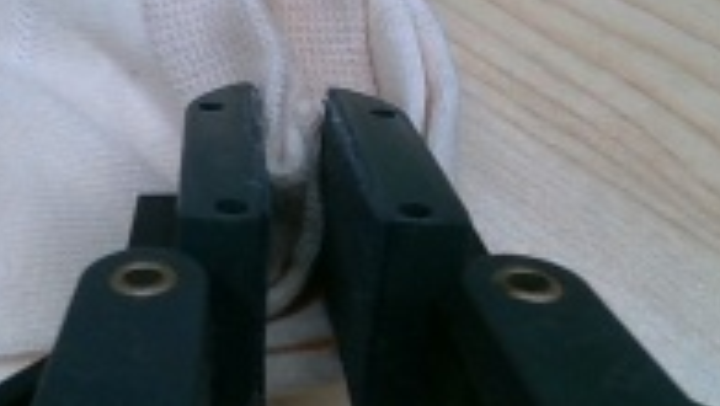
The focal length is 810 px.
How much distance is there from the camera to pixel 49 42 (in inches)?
3.94

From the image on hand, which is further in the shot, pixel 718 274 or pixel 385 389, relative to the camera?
pixel 718 274

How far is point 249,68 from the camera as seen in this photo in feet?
0.325

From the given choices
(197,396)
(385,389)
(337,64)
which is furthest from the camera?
(337,64)

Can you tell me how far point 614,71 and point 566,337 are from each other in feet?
0.279

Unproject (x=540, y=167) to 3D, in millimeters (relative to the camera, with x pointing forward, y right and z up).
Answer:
(129, 27, 6)

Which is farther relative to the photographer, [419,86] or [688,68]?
[688,68]

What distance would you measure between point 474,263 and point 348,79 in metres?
0.042

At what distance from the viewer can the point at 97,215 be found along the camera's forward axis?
0.091 metres

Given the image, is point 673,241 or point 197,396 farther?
point 673,241

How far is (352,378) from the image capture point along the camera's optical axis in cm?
8.2

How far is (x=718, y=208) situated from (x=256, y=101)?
76 mm

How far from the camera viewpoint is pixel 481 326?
67 mm

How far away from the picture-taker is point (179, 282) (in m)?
0.066

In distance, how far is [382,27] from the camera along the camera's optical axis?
0.117 meters

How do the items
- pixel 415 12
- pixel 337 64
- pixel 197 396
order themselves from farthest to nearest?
pixel 415 12, pixel 337 64, pixel 197 396

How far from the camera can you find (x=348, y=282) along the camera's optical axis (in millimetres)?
83

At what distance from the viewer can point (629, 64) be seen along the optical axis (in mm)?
140

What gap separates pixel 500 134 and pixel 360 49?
0.108 feet

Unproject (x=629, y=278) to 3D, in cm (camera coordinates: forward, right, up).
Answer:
(12.3, 3.7, -1.0)

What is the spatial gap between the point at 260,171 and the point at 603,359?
0.113ft

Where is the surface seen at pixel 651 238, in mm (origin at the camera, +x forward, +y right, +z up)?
(126, 42, -5)

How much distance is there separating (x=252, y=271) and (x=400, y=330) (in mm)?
14
